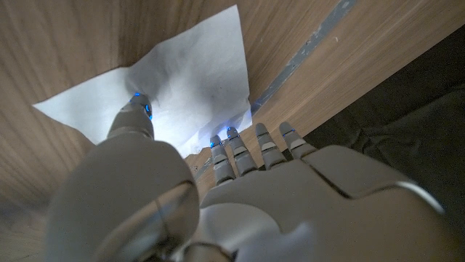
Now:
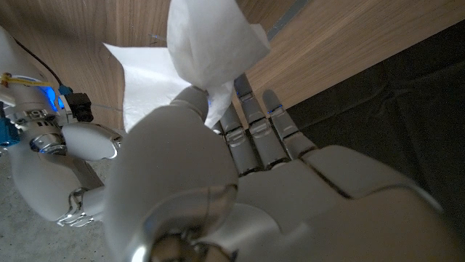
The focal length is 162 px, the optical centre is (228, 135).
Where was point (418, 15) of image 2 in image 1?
[370, 75]
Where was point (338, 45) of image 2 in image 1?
[303, 115]
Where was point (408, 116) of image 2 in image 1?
[397, 165]
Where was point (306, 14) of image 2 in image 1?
[264, 113]
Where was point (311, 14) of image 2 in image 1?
[269, 111]
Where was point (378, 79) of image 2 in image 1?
[350, 126]
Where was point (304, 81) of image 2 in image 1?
[277, 143]
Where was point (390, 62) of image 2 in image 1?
[355, 108]
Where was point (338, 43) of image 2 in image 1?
[303, 114]
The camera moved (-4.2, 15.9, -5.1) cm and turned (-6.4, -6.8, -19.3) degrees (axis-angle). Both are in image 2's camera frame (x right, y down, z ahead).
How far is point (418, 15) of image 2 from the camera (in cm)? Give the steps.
Same point in image 1: (370, 75)
Lens distortion: small, but non-square pixels can throw off triangulation
Depth ≈ 27.9 cm
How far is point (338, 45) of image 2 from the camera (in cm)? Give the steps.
Same point in image 1: (303, 115)
Lens distortion: small, but non-square pixels can throw off triangulation
Depth ≈ 33.6 cm
